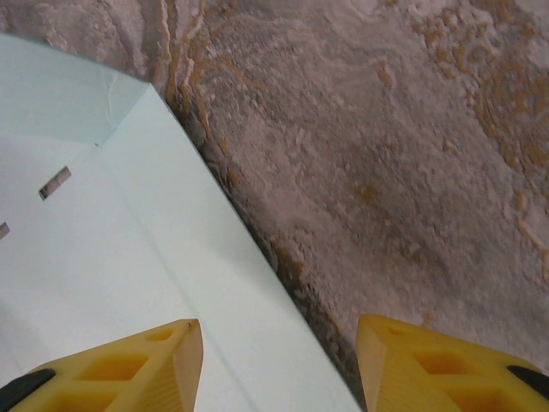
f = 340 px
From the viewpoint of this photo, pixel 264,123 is 120 millimetres away.
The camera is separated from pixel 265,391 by 128 millimetres.
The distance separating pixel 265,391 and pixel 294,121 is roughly 102 millimetres.
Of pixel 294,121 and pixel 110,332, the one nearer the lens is pixel 294,121.
